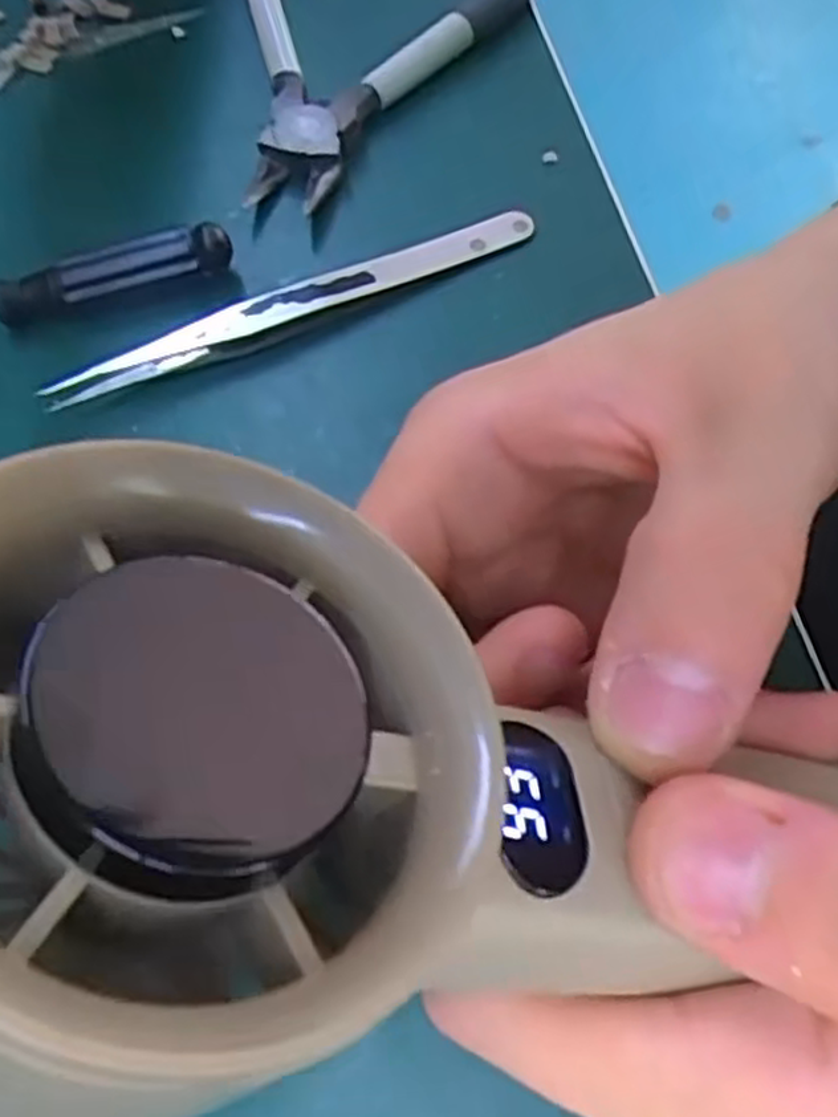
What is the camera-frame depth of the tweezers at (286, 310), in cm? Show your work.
Edge pixels: (46, 403), (529, 216)
True span across the view ≈ 13.2 cm
Apparent span = √((529 − 46)² + (403 − 216)²) = 518 px
Focal length ≈ 880 px
Distance from the camera = focal length × true span ÷ apparent span = 880 × 13.2 ÷ 518 = 22.4 cm
